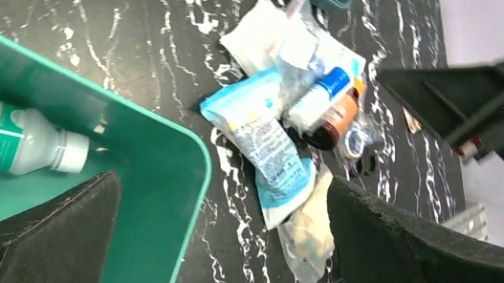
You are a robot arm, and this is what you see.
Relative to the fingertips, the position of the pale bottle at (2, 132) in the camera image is higher.
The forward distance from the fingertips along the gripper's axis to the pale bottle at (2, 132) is 6.2 cm.
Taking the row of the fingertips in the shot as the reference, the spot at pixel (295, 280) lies below it.
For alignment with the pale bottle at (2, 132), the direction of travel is left.
